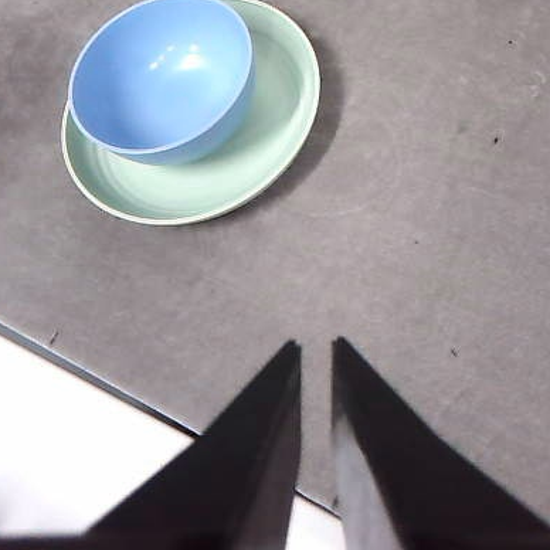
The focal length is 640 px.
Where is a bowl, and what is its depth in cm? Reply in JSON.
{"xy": [162, 82], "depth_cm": 49.2}
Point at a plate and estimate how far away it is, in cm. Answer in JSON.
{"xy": [193, 192], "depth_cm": 45.6}
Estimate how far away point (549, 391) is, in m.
0.36
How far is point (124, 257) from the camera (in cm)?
45.5
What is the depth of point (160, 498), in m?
0.07
